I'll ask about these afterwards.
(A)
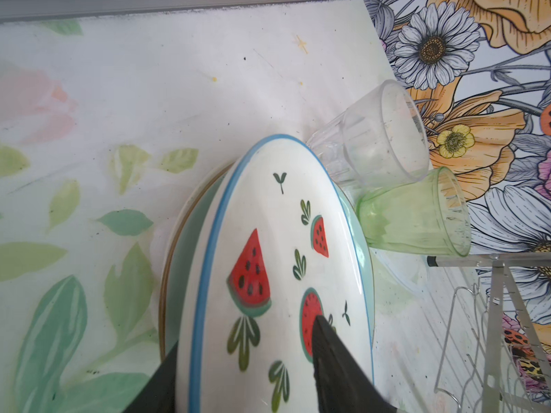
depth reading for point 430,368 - 34.6 cm
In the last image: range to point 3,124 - 10.9 cm
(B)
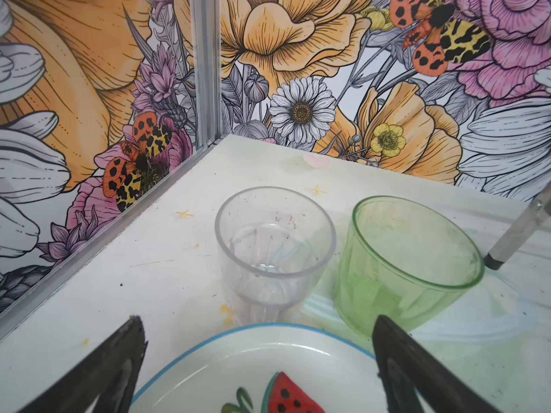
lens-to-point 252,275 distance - 13.5 cm
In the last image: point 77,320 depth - 17.9 cm
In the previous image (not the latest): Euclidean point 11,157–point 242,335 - 14.3 cm
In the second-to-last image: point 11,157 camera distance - 10.9 cm
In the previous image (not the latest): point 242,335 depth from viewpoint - 9.9 cm
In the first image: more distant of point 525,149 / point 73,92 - Point 525,149
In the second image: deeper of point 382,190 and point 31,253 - Point 382,190
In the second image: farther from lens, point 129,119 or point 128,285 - Point 129,119
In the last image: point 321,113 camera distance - 45.0 cm
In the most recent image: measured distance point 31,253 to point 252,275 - 26.0 cm
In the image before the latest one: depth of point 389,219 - 24.9 cm
